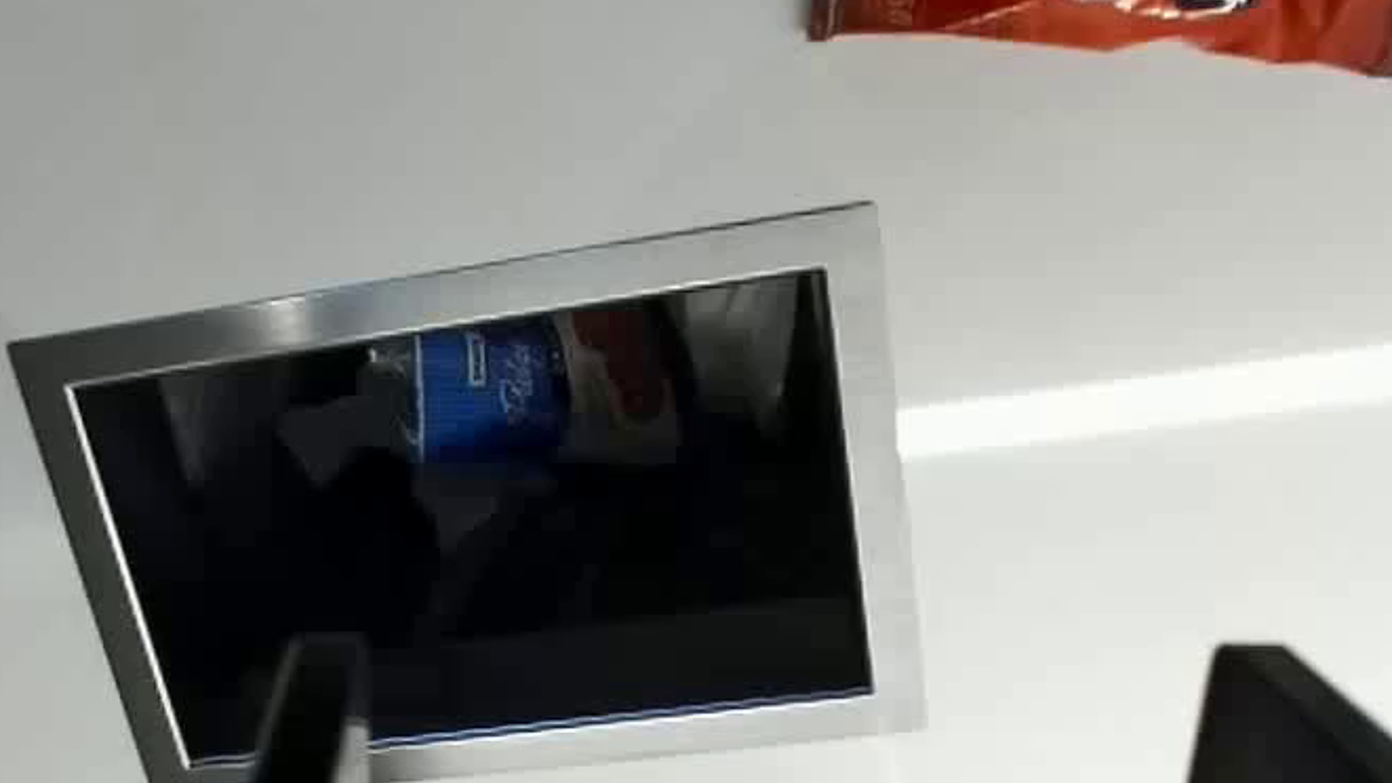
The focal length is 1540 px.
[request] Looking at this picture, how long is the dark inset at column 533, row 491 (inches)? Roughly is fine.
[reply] 10 inches
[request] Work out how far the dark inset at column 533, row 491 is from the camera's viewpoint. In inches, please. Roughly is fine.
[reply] 21 inches
